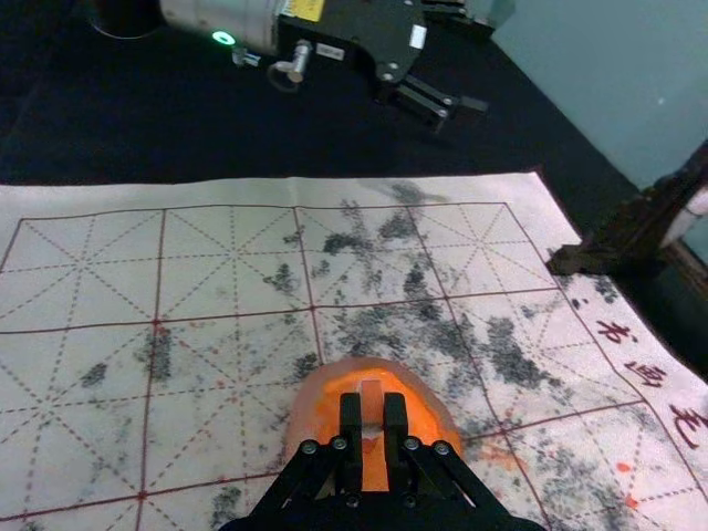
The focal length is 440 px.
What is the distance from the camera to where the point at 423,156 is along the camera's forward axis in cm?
43.3

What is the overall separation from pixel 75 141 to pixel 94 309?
18.6cm

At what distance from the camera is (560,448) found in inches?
9.80

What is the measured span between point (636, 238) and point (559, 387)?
13.2cm

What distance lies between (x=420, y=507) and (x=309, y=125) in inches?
15.61

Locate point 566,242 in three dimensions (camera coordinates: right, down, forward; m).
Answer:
(0.187, -0.020, 0.377)

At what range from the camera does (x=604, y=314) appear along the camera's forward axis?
32.7 cm

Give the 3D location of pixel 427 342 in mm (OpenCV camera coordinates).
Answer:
(51, 51, 291)

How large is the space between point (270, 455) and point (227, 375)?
5.3 cm

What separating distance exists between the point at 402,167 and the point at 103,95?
29.9 centimetres

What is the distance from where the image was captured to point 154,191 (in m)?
0.344

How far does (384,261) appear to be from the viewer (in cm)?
33.3

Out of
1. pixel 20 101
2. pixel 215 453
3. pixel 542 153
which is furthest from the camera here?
pixel 542 153

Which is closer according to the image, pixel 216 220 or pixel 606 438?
pixel 606 438

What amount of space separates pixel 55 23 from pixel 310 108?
327 millimetres

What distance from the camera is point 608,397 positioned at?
0.275 metres

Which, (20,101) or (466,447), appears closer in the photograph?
(466,447)

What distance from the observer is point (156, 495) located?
0.688 ft

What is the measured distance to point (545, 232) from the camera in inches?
15.04

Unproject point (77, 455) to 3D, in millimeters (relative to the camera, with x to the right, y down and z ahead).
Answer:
(-137, 95, 216)

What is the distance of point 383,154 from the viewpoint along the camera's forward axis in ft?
1.392

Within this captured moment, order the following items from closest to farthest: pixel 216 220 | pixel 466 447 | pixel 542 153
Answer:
pixel 466 447
pixel 216 220
pixel 542 153

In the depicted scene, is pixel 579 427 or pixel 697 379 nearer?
pixel 579 427
